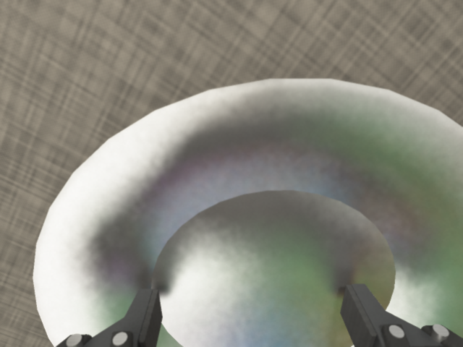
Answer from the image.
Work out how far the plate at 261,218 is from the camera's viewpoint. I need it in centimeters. 11.0 cm
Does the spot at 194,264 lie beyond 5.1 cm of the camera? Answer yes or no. yes
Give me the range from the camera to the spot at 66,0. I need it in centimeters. 8.4 cm
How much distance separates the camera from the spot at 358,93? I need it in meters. 0.079 m
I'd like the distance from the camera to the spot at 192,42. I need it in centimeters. 8.9 cm
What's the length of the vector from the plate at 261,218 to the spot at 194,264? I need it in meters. 0.035 m
